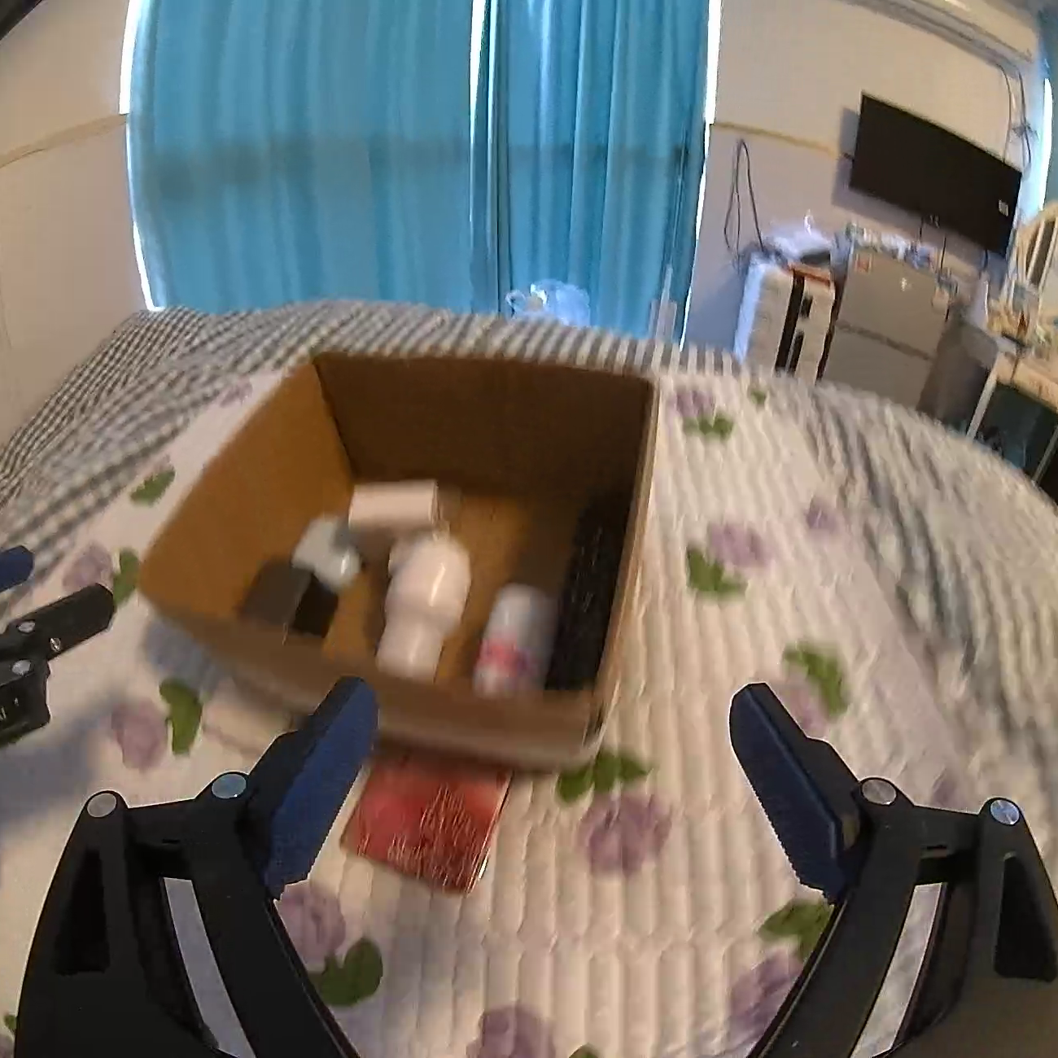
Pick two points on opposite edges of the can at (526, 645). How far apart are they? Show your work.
Physical size ≈ 3.5 cm
Edges: (483, 635), (551, 651)
Size in pixels = √((551 − 483)² + (651 − 635)²) = 70 px
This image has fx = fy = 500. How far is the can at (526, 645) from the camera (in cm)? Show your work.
Depth = focal length × physical size / size in pixels = 500 × 3.5 / 70 = 25.0 cm
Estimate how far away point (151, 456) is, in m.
0.300
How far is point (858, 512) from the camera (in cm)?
32.1
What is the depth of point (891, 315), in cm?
124.4
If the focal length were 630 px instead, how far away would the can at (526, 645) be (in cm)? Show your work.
Depth = focal length × physical size / size in pixels = 630 × 3.5 / 70 = 31.5 cm
